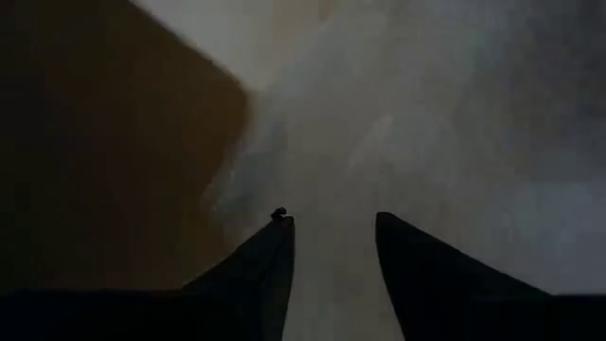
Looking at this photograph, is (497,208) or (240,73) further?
(240,73)

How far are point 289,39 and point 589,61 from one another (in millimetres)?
165

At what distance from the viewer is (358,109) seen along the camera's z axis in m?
0.184

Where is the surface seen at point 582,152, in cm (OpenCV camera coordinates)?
(13.0, -1.0, 14.2)

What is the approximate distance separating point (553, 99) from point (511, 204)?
5.5 cm

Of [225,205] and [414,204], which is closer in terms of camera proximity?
[414,204]

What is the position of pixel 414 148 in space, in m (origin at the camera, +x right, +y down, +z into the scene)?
(0.060, -0.014, 0.169)

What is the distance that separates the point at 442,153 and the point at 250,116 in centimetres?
12.4

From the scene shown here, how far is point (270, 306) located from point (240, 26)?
21.5 cm

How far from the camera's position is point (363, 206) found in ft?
0.570

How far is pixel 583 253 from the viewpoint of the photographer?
136mm

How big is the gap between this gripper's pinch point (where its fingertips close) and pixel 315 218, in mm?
73

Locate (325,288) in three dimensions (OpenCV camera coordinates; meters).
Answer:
(0.011, 0.065, 0.172)

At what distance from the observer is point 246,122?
0.211m

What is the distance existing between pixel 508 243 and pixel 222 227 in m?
0.160

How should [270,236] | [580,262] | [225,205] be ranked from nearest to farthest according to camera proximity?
[270,236]
[580,262]
[225,205]

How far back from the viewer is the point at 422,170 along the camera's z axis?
166 millimetres

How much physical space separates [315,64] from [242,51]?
60 millimetres

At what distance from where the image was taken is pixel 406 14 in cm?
18.2

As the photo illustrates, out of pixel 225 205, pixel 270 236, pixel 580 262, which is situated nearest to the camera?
pixel 270 236

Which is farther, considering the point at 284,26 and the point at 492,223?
the point at 284,26

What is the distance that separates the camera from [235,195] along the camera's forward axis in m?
0.202

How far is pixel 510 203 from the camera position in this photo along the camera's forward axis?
149mm

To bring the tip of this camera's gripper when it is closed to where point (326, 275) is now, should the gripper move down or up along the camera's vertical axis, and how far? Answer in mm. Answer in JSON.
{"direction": "down", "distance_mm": 39}

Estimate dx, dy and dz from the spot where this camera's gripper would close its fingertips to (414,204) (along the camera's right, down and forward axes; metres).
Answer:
(0.048, -0.003, 0.055)

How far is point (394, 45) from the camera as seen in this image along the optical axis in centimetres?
18.2

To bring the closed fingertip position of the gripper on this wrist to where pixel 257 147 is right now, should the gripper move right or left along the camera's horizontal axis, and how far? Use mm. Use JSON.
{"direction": "left", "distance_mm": 42}
